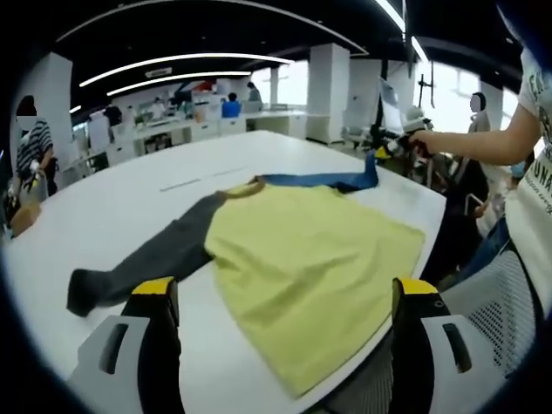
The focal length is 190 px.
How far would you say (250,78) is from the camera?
18.496ft

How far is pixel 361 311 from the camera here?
18.8cm

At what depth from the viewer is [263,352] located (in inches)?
6.04

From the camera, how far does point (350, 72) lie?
12.397 ft

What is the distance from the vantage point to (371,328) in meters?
0.17

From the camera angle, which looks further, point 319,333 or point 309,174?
point 309,174

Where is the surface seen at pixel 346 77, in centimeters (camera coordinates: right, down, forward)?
(171.0, -321.0, 350.7)

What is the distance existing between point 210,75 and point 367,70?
5078 mm

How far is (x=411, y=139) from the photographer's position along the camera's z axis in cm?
35.5

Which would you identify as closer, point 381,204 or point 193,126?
point 381,204

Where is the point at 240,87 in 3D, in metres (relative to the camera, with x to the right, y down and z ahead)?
(-1.317, -4.216, 5.509)

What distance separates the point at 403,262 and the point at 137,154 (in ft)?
8.76

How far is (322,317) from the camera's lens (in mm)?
188

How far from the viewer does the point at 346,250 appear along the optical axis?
0.28m

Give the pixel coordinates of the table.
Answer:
(111, 215)

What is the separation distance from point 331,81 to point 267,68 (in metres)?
3.15

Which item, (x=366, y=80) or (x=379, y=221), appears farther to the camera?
(x=366, y=80)

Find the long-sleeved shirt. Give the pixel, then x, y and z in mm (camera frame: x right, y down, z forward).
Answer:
(311, 259), at (53, 78, 266)

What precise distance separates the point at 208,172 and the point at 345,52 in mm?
4904
